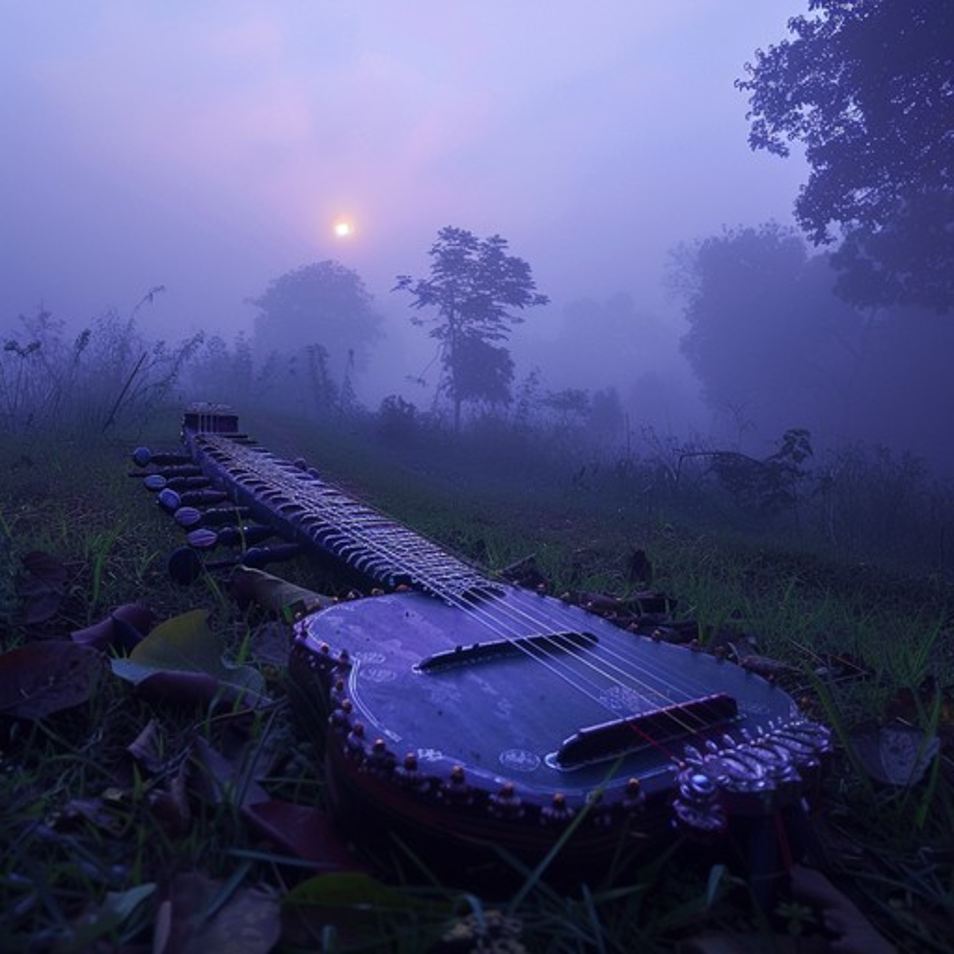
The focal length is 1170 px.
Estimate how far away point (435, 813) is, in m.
0.866
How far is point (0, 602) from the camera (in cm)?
117.6
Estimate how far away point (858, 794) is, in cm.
100.2
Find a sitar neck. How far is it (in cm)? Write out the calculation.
Location: (334, 518)
Endpoints: (189, 440), (479, 597)
Size in pixels = sqrt((479 - 189)^2 + (597 - 440)^2) = 330 px
Actual size: about 40.9 cm
Depth = focal length * actual size / size in pixels = 1170 * 40.9 / 330 = 145.0 cm
